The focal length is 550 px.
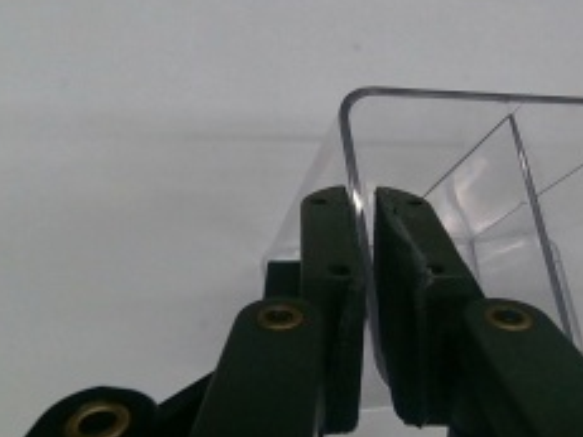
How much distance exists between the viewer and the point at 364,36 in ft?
0.809

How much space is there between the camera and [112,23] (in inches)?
8.80

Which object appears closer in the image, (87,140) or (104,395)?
(104,395)

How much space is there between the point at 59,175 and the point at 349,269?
5.72 inches

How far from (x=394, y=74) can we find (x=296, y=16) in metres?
0.050

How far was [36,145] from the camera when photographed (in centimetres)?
20.0

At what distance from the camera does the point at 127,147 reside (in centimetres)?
20.6

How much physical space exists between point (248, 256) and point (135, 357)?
0.051 metres

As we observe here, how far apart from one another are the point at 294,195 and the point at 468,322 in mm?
142

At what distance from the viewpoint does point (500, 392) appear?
0.062 meters

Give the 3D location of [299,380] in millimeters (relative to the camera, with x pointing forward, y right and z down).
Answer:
(64, 1, 19)

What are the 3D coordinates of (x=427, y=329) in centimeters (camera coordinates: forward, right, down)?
(8.1, 2.1, 1.7)

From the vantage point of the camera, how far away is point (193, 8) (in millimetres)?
233

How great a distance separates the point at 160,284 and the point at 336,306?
121mm

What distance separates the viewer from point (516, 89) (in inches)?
9.99

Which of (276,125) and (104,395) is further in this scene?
(276,125)

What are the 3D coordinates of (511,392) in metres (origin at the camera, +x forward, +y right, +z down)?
(0.060, 0.025, 0.020)

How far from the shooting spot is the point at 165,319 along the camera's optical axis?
187 millimetres

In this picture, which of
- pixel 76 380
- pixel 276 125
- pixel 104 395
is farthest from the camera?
pixel 276 125

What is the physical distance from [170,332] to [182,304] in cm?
1.0

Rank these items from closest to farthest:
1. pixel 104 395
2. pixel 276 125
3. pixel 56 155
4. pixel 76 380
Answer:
pixel 104 395 < pixel 76 380 < pixel 56 155 < pixel 276 125

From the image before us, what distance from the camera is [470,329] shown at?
0.072 meters

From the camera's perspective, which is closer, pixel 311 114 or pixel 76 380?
pixel 76 380
